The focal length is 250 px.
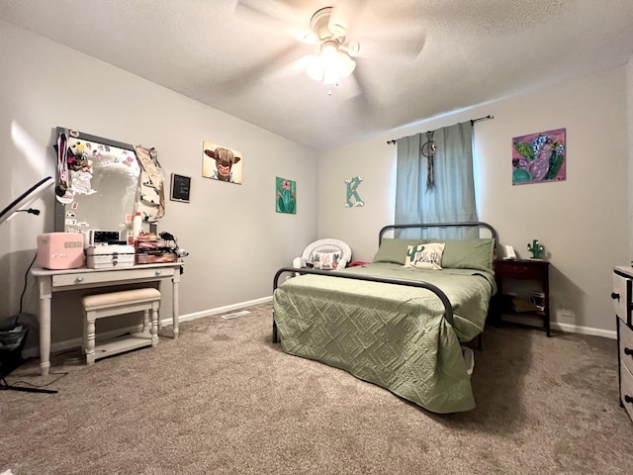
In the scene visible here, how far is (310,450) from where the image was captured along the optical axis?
1057mm

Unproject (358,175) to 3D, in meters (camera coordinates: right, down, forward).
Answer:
(0.66, -0.98, 3.98)

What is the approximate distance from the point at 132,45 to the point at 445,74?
8.90 ft

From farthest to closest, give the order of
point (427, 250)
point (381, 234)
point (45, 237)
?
point (381, 234) → point (427, 250) → point (45, 237)

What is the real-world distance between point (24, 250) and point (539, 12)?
159 inches

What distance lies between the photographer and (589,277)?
2.40m

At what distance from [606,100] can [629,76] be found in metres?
0.20

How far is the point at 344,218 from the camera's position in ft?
13.6

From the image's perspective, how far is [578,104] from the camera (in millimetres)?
2447

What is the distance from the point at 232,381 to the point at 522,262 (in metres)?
2.76

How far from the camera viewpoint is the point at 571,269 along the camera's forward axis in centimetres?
247

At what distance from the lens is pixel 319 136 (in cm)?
384

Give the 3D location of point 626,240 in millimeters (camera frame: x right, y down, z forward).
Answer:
(2774, 31, 2254)

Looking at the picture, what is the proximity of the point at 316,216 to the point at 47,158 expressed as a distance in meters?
3.28

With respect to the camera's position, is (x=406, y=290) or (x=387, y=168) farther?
(x=387, y=168)

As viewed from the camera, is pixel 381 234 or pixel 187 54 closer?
pixel 187 54

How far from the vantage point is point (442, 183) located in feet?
10.4

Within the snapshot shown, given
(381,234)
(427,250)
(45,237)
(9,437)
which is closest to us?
(9,437)

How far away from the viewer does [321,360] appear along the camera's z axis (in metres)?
1.80

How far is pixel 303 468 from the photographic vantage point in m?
0.97

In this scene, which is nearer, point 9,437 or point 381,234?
point 9,437

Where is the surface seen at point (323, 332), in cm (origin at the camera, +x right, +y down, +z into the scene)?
(5, 68, 178)

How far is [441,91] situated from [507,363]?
2.57 metres
